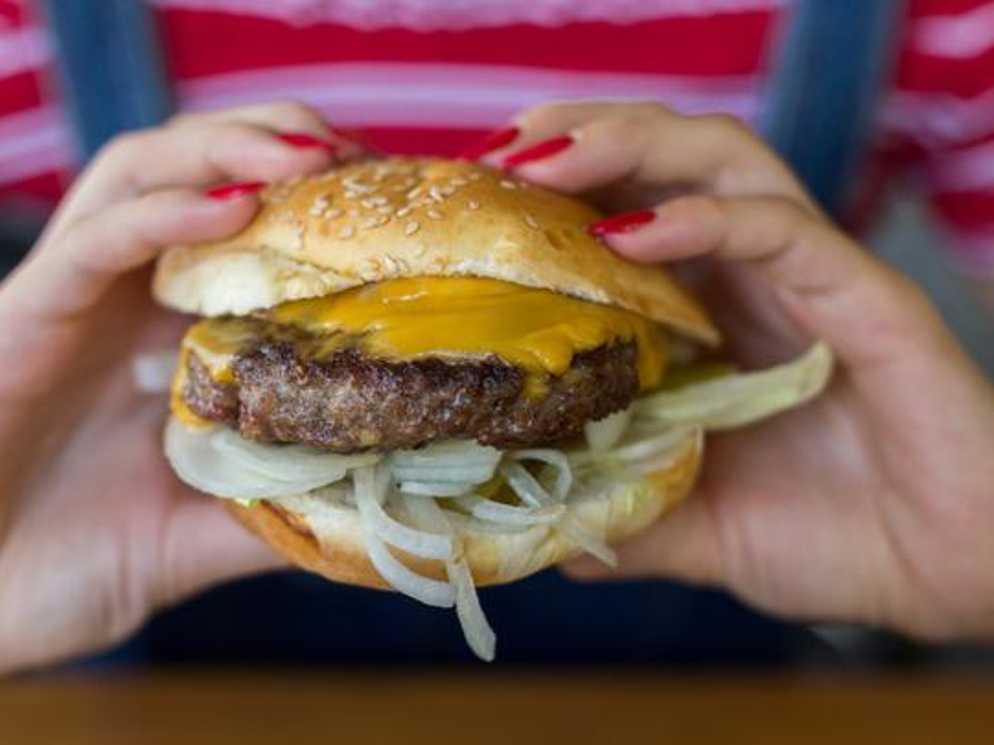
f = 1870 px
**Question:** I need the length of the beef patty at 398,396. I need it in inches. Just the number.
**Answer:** 3.5

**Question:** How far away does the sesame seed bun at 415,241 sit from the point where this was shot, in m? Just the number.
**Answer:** 0.367

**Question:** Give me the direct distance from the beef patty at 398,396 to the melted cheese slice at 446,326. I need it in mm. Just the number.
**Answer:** 17

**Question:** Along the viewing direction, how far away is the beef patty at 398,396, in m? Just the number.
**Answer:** 0.367

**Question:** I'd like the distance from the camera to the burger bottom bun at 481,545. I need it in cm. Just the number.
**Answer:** 37.2

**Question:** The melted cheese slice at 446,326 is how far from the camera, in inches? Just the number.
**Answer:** 14.4

